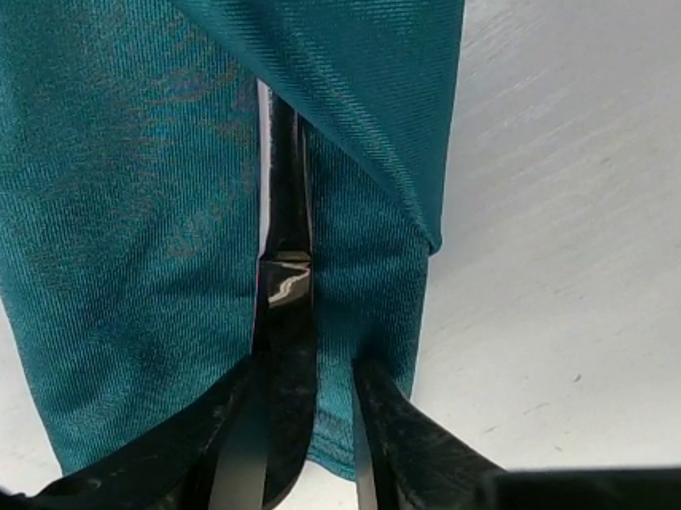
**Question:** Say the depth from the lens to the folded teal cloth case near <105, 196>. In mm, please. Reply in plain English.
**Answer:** 126 mm, roughly.

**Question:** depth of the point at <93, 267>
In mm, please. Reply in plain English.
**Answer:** Approximately 132 mm.

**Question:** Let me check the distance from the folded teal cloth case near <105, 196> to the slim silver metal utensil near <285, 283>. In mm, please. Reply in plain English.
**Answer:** About 42 mm apart.

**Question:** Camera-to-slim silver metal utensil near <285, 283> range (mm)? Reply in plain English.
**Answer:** Close to 140 mm.

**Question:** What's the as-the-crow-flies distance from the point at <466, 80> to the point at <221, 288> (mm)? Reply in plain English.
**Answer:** roughly 68 mm

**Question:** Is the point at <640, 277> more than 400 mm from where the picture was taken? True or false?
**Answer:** false

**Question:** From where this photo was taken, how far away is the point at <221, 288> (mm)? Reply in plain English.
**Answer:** Around 139 mm.

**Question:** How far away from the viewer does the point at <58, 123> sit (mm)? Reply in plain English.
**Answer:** Roughly 118 mm from the viewpoint.

